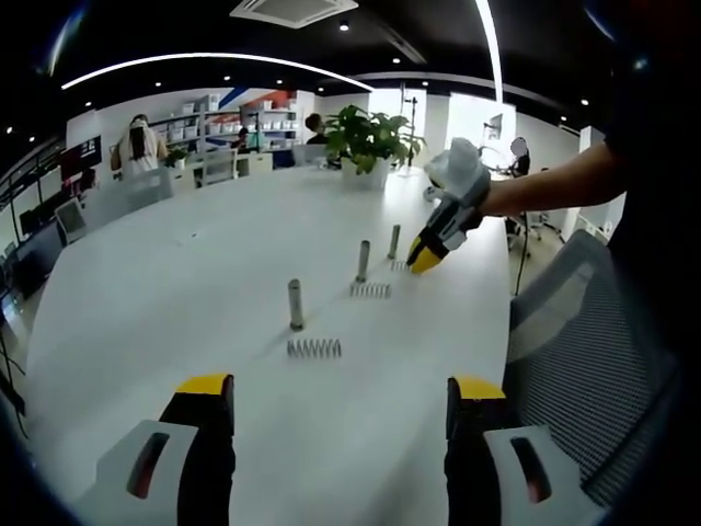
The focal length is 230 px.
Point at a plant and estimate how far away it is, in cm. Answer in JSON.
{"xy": [366, 137], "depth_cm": 72.0}
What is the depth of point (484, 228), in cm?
57.7
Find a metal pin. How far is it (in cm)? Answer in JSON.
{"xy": [292, 287], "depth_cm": 21.2}
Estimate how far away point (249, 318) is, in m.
0.25
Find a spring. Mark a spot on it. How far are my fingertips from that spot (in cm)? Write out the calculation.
Where the fingertips would meet: at (352, 381), depth ≈ 11.6 cm
Spring: at (298, 347), depth ≈ 22.0 cm
Ahead = object depth − fingertip depth = 22.0 − 11.6 = 10.4 cm
Right of the fingertips ≈ -5.1 cm
Down from the fingertips ≈ 1.6 cm
Straight-line distance = √(ahead² + right² + down²) = √(10.4² + (-5.1)² + 1.6²) = 11.7 cm
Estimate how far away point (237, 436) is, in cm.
13.4
